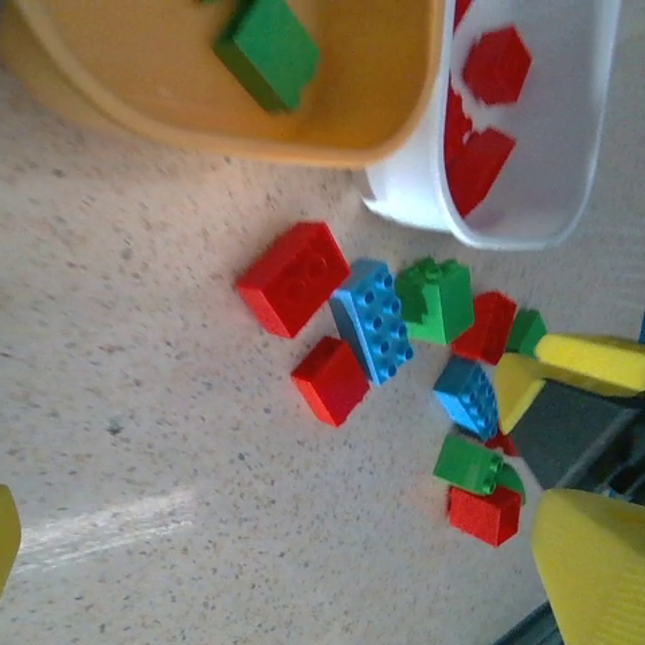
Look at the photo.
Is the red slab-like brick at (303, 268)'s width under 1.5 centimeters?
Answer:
no
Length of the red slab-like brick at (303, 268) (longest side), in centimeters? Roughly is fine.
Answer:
approx. 5 centimeters
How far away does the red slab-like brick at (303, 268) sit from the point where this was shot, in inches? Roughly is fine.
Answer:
approx. 9 inches
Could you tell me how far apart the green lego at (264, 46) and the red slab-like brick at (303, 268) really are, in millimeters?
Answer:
approx. 93 millimeters
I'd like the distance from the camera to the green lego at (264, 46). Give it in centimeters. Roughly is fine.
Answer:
approx. 21 centimeters
